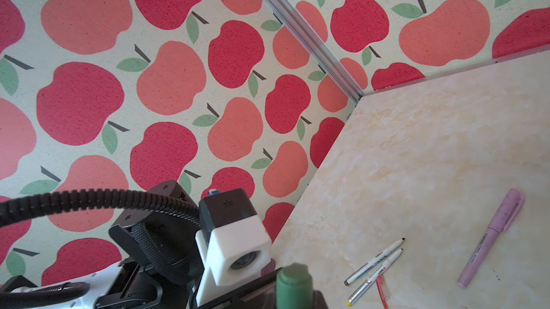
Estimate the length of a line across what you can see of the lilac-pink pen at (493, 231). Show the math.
Actual span ≈ 13.7 cm
Edges: (460, 286), (519, 191)
Span in pixels = √((519 − 460)² + (286 − 191)²) = 112 px
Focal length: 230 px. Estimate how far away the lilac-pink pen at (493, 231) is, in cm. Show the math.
Distance = focal length × actual span ÷ span in pixels = 230 × 13.7 ÷ 112 = 28.1 cm
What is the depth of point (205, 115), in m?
0.648
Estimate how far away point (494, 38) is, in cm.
44.5
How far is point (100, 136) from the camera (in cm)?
55.3
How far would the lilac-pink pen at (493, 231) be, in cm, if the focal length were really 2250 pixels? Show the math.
Distance = focal length × actual span ÷ span in pixels = 2250 × 13.7 ÷ 112 = 275.2 cm
